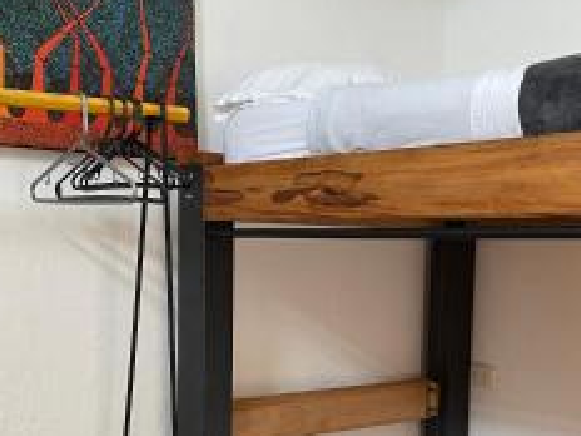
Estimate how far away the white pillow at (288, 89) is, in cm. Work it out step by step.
Endpoints: (212, 105), (383, 73)
Actual size ≈ 37.3 cm
Size in pixels = √((383 - 212)² + (105 - 73)²) = 174 px
Focal length ≈ 970 px
Depth = focal length · actual size / size in pixels = 970 · 37.3 / 174 = 207.9 cm
